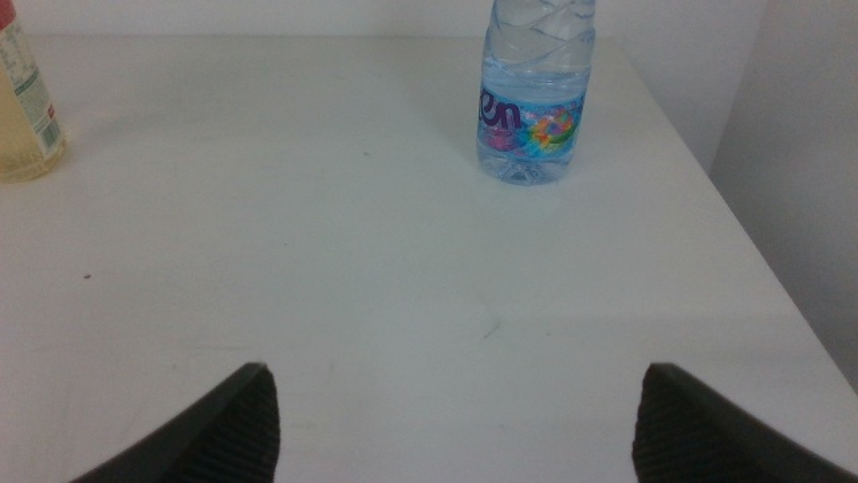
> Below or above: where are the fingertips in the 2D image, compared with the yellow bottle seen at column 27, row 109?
below
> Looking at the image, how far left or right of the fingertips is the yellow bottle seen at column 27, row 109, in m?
left: 0.255
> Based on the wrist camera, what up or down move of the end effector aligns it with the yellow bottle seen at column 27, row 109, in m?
up: 0.017
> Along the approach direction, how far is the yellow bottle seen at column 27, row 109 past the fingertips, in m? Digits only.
0.278
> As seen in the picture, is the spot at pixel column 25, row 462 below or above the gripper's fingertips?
below
